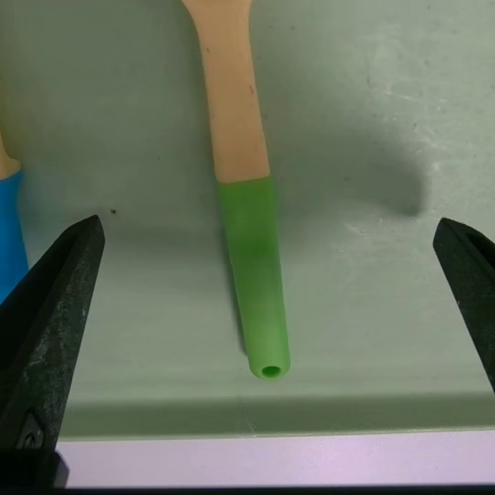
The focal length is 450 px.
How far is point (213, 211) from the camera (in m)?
0.13
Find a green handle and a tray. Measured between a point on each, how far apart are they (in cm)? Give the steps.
Green handle: at (245, 196), depth ≈ 11.7 cm
Tray: at (474, 111), depth ≈ 12.0 cm
Difference across the image ≈ 6.7 cm
Depth difference = 12.0 - 11.7 = 0.3 cm
Straight-line distance = √(difference across the image² + depth difference²) = √(6.7² + 0.3²) = 6.7 cm
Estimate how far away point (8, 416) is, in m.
0.07
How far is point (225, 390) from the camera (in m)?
0.17
